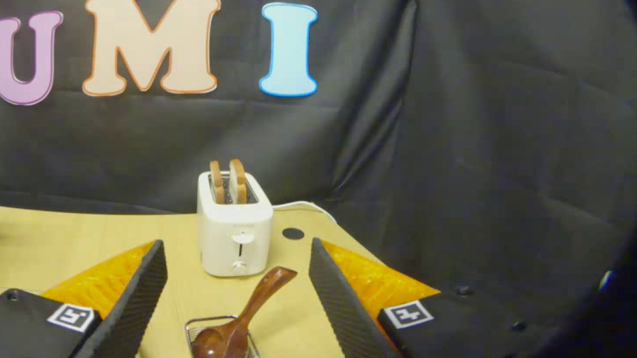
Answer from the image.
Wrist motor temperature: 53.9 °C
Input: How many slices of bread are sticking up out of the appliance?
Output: Two slices of bread are sticking up.
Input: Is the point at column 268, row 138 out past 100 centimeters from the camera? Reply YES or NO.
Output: NO
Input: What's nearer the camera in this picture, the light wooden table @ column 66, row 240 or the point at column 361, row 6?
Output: light wooden table @ column 66, row 240
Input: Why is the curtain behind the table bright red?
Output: The curtain behind the table is actually black, not bright red.
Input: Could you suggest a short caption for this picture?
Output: Robot gripper facing a tabletop breakfast scene
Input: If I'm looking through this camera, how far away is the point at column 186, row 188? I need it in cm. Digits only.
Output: 77.1
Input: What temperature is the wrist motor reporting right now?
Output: The wrist motor is reporting 53.9 °C.
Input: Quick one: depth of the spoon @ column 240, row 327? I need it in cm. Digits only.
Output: 30.6
